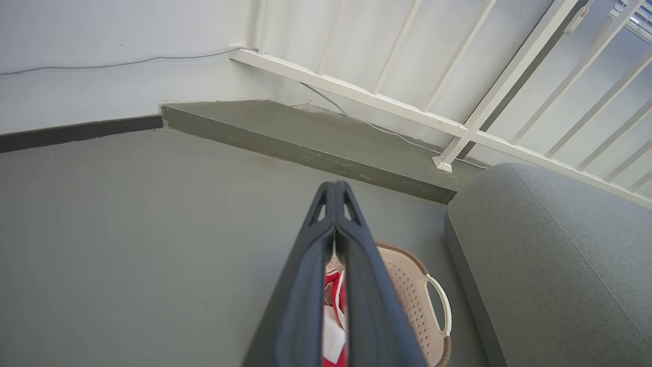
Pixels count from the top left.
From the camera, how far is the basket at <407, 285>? 525 millimetres.
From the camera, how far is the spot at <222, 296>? 480 millimetres.
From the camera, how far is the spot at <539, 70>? 952 millimetres.
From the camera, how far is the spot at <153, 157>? 671 millimetres.
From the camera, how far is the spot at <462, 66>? 1011 millimetres.
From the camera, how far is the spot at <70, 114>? 589 millimetres.
